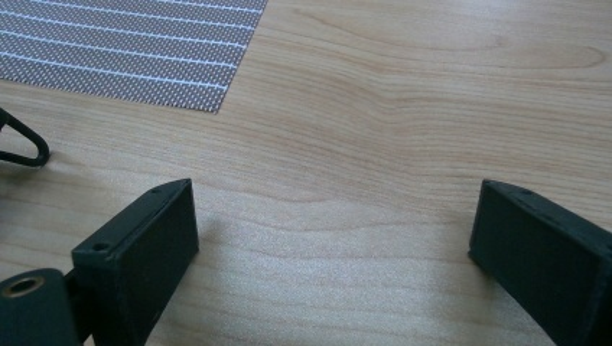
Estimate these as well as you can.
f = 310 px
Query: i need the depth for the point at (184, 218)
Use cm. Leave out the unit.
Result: 8.0
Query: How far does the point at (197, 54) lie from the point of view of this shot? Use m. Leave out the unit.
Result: 0.140
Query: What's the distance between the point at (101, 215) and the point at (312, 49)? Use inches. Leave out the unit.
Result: 4.2
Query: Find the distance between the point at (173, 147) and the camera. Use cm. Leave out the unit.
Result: 11.8
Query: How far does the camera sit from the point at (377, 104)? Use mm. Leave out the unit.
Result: 126
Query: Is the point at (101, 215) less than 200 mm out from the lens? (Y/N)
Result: Y.
